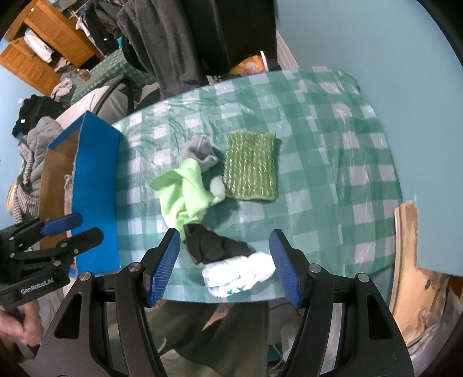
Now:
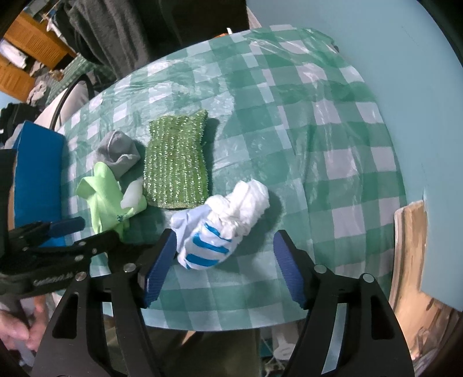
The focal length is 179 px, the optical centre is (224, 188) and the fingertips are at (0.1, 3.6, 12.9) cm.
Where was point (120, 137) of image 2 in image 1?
[206, 141]
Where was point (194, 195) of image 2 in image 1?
[267, 190]
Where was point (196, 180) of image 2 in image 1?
[268, 180]
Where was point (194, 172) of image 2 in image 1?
[267, 175]
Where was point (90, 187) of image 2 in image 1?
[177, 178]
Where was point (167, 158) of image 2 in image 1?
[246, 162]
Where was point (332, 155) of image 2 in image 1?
[353, 169]
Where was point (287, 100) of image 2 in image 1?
[325, 130]
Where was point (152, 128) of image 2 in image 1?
[231, 139]
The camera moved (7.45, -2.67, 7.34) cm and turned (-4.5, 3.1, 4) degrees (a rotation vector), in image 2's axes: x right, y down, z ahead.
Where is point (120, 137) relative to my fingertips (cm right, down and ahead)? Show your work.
Same point in image 1: (206, 141)
Lens distortion: too large to triangulate
Depth by eye ≈ 17.2 cm
Right of the camera ≈ -11.7 cm
Down from the camera ≈ -5.8 cm
From the fingertips = (right, down, depth) − fingertips = (-11.7, -5.8, 17.2) − (0.1, 3.6, 12.9) = (-11.8, -9.4, 4.3) cm
Between the fingers? no
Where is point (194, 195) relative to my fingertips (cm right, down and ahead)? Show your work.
Same point in image 1: (267, 190)
Lens distortion: small
Corrected for the turn = (267, 190) rotated by (4.5, -3.1, -4) degrees = (257, 173)
Shift in x = 257 − 194 = 63 px
Pixels from centre = 257 − 224 = 33 px
Depth = (focal length × move right − pixels from centre × move ahead) / shift = (179 × 7.45 − 33 × 7.34) / 63 = (1333.55 − 242.22) / 63 = 1091.33 / 63 = 17.3 cm
Right of the camera = (x − centre x) × depth / focal length = (194 − 224) × 17.3 / 179 = -2.9 cm
Down from the camera = (y − centre y) × depth / focal length = (195 − 188) × 17.3 / 179 = 0.7 cm
From the fingertips = (right, down, depth) − fingertips = (-2.9, 0.7, 17.3) − (0.1, 3.6, 12.9) = (-3.0, -2.9, 4.4) cm
Between the fingers? no
